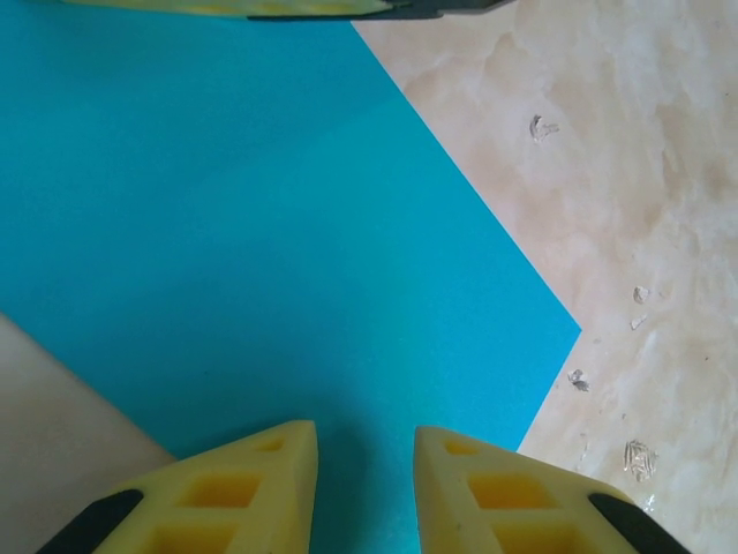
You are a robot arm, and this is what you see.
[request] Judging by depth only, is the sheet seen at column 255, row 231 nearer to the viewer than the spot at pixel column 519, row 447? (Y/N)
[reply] Y
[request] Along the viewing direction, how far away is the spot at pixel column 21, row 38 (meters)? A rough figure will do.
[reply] 0.08 meters
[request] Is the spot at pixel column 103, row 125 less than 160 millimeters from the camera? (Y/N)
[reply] Y
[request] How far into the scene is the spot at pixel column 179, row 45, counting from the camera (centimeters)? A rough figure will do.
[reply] 9 centimeters
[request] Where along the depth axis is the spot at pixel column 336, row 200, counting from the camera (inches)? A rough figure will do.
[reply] 4 inches
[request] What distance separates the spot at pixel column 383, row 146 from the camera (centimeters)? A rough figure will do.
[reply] 11 centimeters
